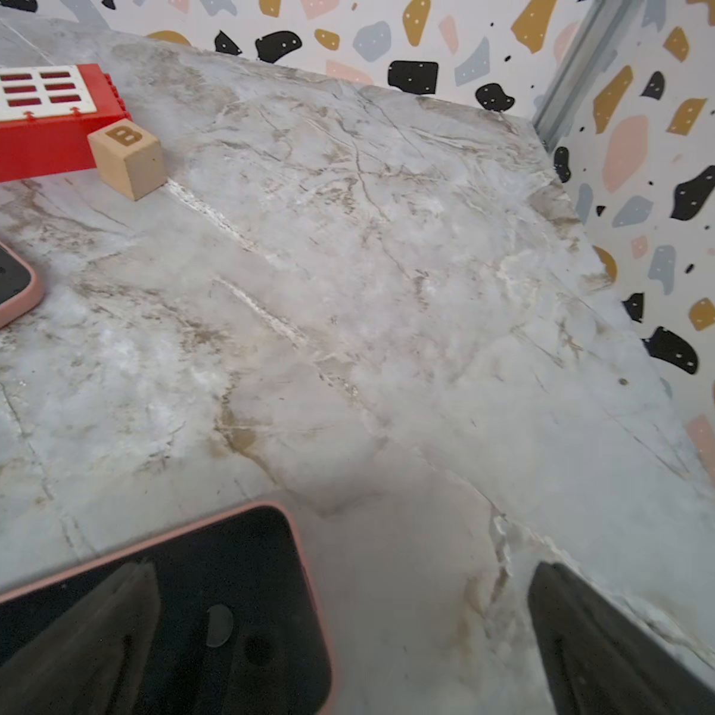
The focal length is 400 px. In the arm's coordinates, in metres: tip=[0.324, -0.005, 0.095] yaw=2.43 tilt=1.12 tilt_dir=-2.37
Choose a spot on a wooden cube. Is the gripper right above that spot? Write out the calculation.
Wooden cube: at (126, 158)
Going straight down, the gripper lands at: (313, 618)
Offset right in the picture: about -0.129 m
Offset up in the picture: about 0.214 m
Picture right, in the arm's axes = (cos(yaw), sin(yaw)) = (cos(2.43), sin(2.43)) = (-0.757, 0.653)
Picture up, in the arm's axes = (-sin(yaw), cos(yaw)) = (-0.653, -0.757)
Move = offset right * picture right + offset up * picture up = -0.129 * (-0.757, 0.653) + 0.214 * (-0.653, -0.757) = (-0.042, -0.246) m
Target = tip + move = (0.324, -0.005) + (-0.042, -0.246) = (0.282, -0.251) m
Distance to move = sqrt((-0.042)^2 + (-0.246)^2) = 0.250 m
Lined up (within 0.02 m)? 0.250 >= 0.02, so no
